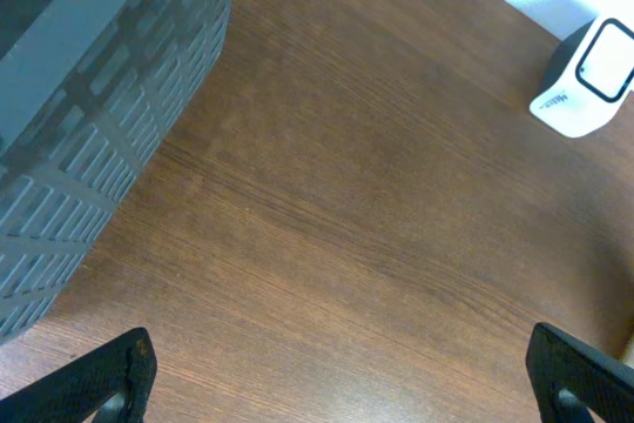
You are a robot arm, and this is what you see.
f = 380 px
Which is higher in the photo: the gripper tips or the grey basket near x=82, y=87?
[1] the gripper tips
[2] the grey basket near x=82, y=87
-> 2
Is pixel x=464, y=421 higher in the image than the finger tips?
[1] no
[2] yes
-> 1
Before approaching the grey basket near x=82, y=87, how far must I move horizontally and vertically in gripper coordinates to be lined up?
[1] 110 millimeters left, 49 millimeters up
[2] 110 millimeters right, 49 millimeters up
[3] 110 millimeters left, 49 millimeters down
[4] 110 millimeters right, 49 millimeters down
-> 1
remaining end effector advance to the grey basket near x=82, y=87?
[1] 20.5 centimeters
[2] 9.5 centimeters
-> 2
